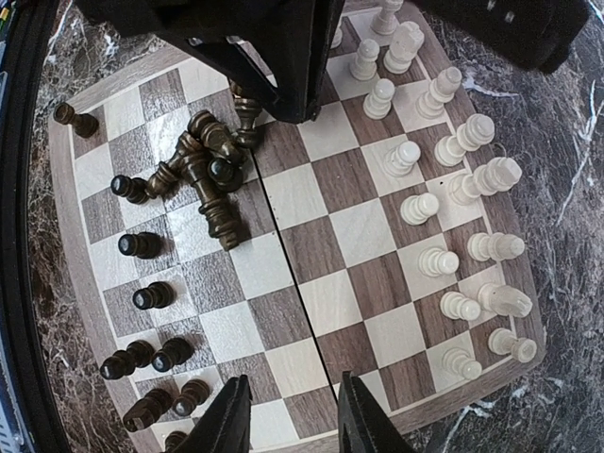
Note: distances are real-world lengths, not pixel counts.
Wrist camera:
The estimated distance from the point at x=471, y=270 to the point at x=176, y=376 is 18.5cm.
The z-distance from the camera to the point at x=471, y=270 is 16.9cm.
Seen from the camera, the point at x=460, y=45 lies at a depth of 20.5cm.
In camera coordinates, the point at x=121, y=373 has a depth of 13.8cm.
In this image, the depth of the point at x=176, y=376 is roughly 17.1cm.
The camera is separated from the point at x=342, y=231 by 17.3cm.
